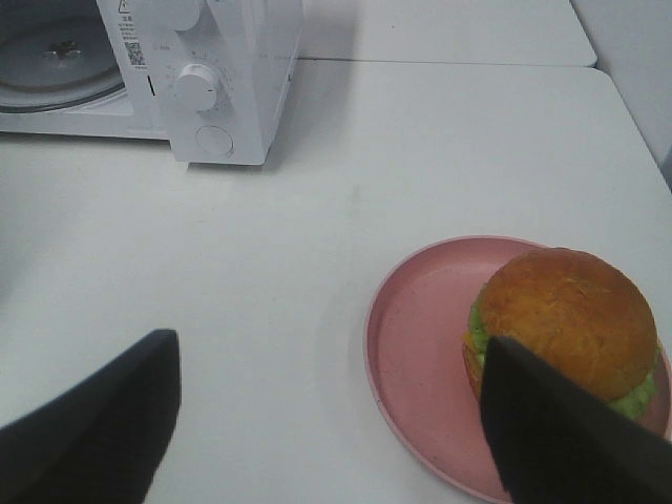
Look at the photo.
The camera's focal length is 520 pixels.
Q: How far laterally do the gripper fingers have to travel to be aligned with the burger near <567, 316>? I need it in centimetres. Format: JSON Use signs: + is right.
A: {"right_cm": 11.9}
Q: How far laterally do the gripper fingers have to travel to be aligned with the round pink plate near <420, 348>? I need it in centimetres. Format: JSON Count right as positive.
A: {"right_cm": 6.1}
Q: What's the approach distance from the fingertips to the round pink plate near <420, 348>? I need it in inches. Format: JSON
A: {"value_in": 9.2}
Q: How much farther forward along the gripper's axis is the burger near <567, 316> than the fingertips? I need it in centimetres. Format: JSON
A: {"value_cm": 14.5}
